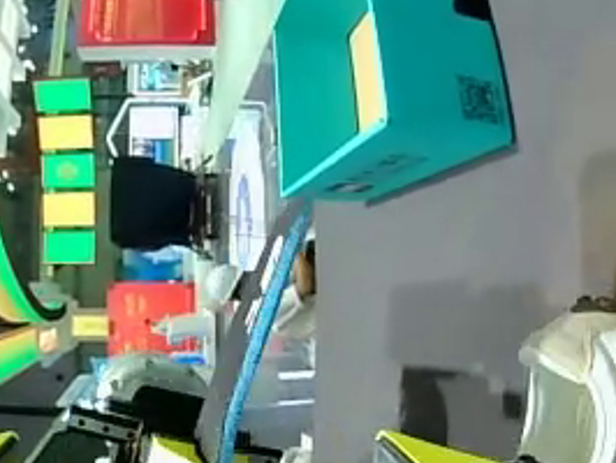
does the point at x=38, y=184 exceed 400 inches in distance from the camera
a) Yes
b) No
b) No
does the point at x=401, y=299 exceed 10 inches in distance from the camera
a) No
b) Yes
b) Yes
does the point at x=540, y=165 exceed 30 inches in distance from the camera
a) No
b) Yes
a) No
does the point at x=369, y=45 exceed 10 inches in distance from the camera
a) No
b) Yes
b) Yes
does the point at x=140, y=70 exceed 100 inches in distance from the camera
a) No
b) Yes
b) Yes
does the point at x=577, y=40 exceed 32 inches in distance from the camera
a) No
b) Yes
a) No
